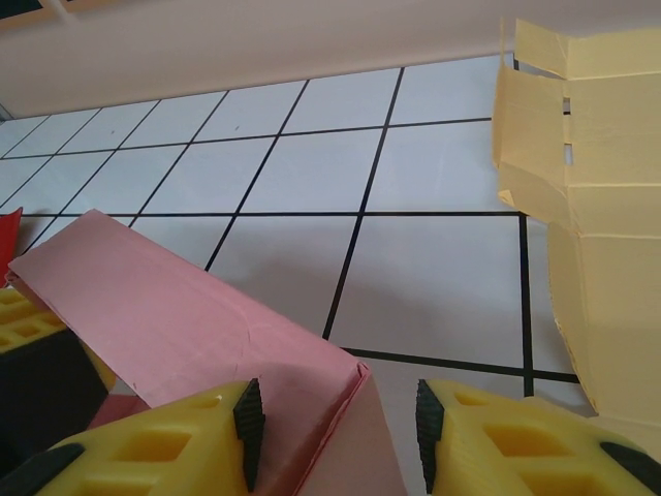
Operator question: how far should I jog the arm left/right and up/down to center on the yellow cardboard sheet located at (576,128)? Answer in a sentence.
Centering the claw on the yellow cardboard sheet located at (576,128) means moving it 15.9 centimeters right and 2.7 centimeters up.
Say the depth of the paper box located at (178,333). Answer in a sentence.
In this image, the depth of the paper box located at (178,333) is roughly 11.8 centimeters.
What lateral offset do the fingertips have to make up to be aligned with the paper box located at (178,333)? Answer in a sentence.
Compared with the fingertips, the paper box located at (178,333) sits off to the side by 4.6 centimeters left.
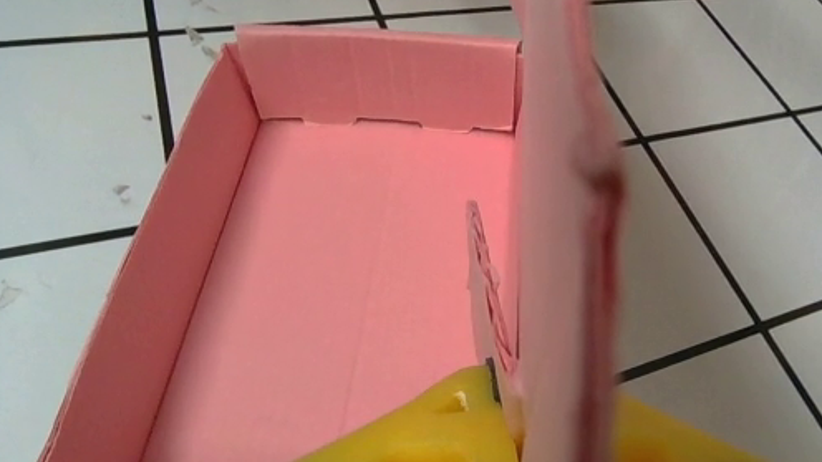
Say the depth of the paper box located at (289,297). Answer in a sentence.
In this image, the depth of the paper box located at (289,297) is roughly 20.8 centimeters.
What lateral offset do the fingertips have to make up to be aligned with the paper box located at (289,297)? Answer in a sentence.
Compared with the fingertips, the paper box located at (289,297) sits off to the side by 7.2 centimeters left.
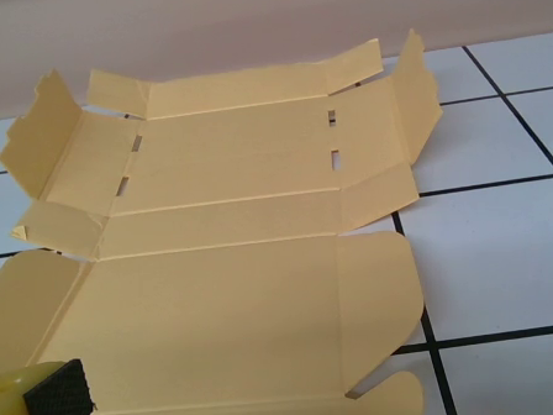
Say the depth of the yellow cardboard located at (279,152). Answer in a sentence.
In this image, the depth of the yellow cardboard located at (279,152) is roughly 32.8 centimeters.
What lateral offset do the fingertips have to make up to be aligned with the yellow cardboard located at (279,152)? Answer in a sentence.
Compared with the fingertips, the yellow cardboard located at (279,152) sits off to the side by 2.4 centimeters left.
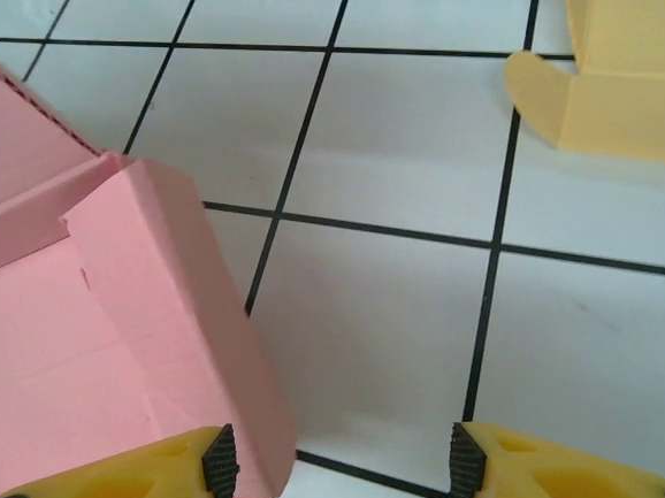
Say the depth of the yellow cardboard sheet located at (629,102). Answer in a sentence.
In this image, the depth of the yellow cardboard sheet located at (629,102) is roughly 18.4 centimeters.
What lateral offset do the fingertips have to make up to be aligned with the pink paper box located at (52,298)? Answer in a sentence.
Compared with the fingertips, the pink paper box located at (52,298) sits off to the side by 10.5 centimeters left.
